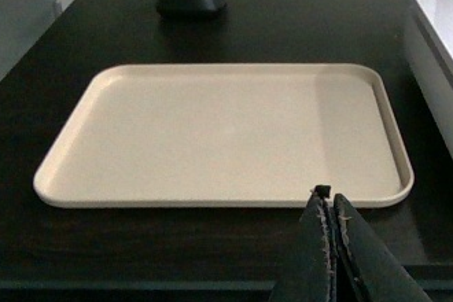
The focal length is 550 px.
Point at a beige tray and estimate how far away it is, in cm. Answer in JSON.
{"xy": [158, 136], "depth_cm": 50.3}
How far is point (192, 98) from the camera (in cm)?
56.2
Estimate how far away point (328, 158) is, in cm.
46.7
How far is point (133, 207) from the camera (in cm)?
42.4
